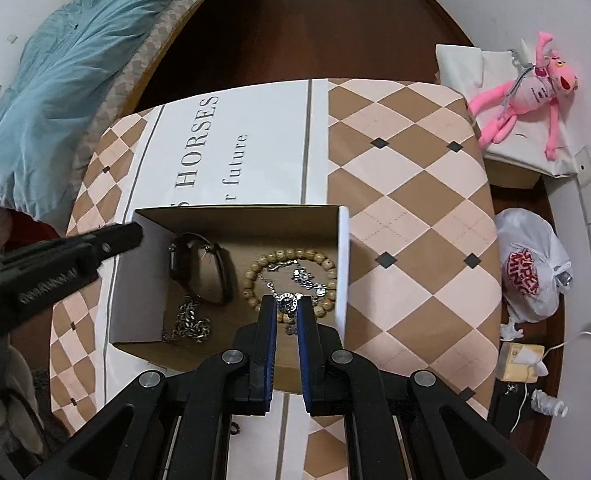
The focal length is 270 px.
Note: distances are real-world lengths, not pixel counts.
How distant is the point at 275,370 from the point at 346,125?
0.250 m

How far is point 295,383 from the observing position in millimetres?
162

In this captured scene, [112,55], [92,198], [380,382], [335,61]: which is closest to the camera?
[380,382]

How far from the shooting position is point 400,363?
196mm

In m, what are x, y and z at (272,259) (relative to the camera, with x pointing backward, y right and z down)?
(-0.233, -0.020, 0.017)

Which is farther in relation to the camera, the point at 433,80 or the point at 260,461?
the point at 433,80

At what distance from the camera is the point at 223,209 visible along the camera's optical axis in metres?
0.192

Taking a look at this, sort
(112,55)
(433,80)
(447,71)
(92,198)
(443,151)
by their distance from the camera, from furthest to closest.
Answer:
(433,80), (447,71), (112,55), (92,198), (443,151)

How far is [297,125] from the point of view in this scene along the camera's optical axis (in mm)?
281

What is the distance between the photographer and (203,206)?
0.191m

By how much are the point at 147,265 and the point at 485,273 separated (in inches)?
12.22

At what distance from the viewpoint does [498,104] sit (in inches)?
19.37

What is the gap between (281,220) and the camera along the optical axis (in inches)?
7.95

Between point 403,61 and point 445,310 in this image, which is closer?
point 445,310

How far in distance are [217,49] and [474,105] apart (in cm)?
120.7

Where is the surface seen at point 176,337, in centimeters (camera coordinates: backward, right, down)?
(-23.5, -11.7, 9.7)

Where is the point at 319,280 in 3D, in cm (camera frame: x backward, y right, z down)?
(-22.7, 2.0, 3.4)

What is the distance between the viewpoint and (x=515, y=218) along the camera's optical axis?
1.695ft

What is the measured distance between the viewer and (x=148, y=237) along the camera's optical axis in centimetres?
22.1

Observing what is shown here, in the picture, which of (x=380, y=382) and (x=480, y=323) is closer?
(x=380, y=382)

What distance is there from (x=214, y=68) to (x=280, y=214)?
3.927ft

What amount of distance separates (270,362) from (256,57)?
126.5 cm

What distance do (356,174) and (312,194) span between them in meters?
0.048
